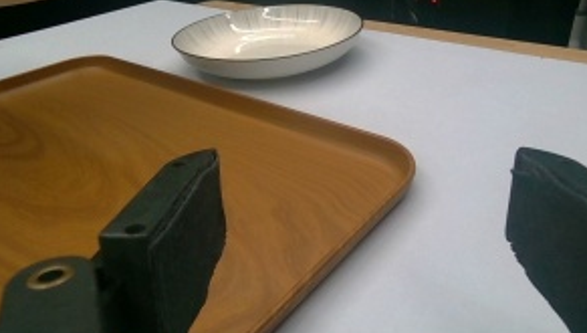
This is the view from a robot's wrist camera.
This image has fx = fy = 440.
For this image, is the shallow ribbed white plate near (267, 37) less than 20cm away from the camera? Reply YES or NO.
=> NO
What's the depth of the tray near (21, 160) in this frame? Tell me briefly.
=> Looks like 29.8cm.
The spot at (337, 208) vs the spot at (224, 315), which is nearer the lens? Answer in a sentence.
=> That's the spot at (224, 315).
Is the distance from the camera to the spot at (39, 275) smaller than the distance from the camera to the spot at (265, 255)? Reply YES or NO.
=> YES
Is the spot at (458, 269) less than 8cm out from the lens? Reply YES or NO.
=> NO
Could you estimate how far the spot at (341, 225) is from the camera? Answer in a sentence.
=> The camera is 21.4cm from the spot at (341, 225).
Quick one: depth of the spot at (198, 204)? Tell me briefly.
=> Approximately 8.7cm.
